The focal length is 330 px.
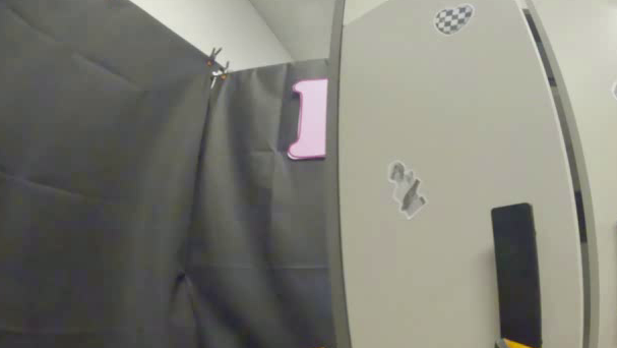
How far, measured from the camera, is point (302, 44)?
2.93m

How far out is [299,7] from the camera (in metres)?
2.41

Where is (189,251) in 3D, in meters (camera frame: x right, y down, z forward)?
(-0.398, 0.268, 0.979)

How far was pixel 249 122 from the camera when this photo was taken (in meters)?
1.15

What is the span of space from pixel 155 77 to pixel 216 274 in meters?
0.74

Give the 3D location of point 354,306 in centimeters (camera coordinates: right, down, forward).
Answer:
(4.5, 17.7, 35.4)

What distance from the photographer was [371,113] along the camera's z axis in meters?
0.40

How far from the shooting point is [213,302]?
90.1cm

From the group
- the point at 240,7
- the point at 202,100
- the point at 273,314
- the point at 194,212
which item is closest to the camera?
the point at 273,314

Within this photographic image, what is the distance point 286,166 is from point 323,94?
0.32 metres

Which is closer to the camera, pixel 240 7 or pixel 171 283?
pixel 171 283

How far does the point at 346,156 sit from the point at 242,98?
0.90 meters

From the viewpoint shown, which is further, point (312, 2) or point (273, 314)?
point (312, 2)

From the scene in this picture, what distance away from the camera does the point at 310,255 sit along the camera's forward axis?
0.89 m

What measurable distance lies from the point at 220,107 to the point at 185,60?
0.27m

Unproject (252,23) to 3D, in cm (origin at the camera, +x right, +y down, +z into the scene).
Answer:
(-53.8, -133.9, 236.6)

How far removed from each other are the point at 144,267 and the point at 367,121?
787mm

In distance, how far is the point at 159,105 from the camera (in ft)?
3.30

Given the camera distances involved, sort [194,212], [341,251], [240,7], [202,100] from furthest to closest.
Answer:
[240,7]
[202,100]
[194,212]
[341,251]

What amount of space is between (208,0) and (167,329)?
207.8 centimetres

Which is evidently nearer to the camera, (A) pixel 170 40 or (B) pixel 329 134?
(B) pixel 329 134

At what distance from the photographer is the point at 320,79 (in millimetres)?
1179

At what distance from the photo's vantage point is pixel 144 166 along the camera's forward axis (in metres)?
0.92
